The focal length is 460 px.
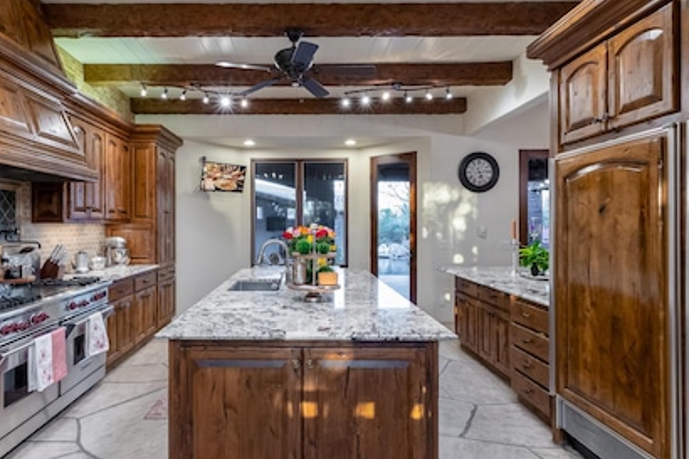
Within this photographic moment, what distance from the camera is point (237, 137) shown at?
599 centimetres

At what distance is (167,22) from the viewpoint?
336 cm

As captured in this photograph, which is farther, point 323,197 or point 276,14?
point 323,197

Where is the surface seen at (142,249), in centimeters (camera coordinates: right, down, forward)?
(-244, 25, 523)

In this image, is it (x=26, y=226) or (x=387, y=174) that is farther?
(x=387, y=174)

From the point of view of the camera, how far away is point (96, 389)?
3630 millimetres

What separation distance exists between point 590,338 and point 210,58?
13.2 ft

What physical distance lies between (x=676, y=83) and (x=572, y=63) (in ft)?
2.70

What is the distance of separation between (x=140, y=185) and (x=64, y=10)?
227 centimetres

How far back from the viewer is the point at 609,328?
2453mm

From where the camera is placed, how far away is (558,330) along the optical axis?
288 centimetres

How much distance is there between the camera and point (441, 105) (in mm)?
6111

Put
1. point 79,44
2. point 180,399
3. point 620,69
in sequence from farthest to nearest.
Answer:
point 79,44 → point 620,69 → point 180,399

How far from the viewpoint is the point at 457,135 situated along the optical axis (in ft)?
20.5

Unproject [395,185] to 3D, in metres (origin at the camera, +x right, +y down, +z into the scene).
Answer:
(0.72, -0.64, 6.93)

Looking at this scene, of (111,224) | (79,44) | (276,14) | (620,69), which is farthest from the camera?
(111,224)

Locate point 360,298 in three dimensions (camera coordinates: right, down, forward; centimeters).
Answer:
(8, 43, 285)

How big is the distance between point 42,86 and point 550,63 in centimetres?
353

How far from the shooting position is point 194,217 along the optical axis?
6414 mm

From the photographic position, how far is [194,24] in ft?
11.1

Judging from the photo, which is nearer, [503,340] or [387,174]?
[503,340]

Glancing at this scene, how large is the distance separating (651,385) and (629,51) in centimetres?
156

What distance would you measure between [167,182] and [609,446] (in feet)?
17.0
